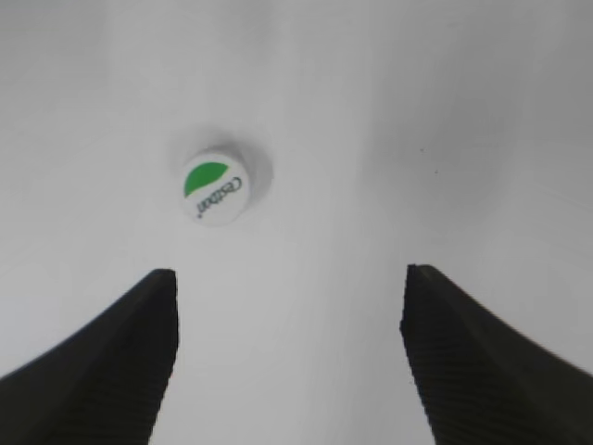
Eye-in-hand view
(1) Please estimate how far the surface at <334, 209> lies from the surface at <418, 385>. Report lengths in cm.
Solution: Roughly 9.2 centimetres.
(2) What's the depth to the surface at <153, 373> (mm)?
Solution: Roughly 101 millimetres.
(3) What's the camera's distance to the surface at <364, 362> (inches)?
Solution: Roughly 8.3 inches.
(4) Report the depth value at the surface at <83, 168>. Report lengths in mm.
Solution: Roughly 187 millimetres.
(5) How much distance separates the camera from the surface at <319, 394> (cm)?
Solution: Roughly 21.4 centimetres.
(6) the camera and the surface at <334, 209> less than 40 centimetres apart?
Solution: Yes.
